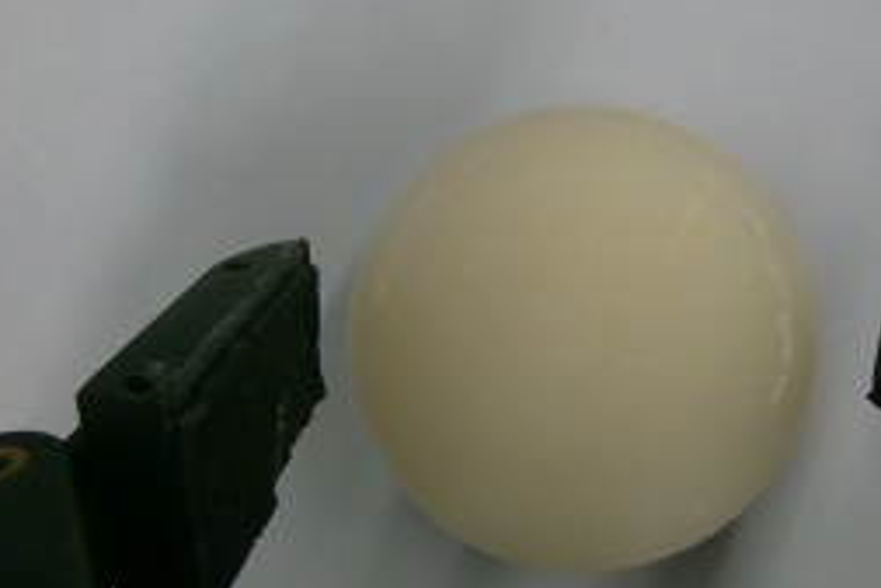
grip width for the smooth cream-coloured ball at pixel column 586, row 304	6.2 cm
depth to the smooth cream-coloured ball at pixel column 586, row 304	9.9 cm
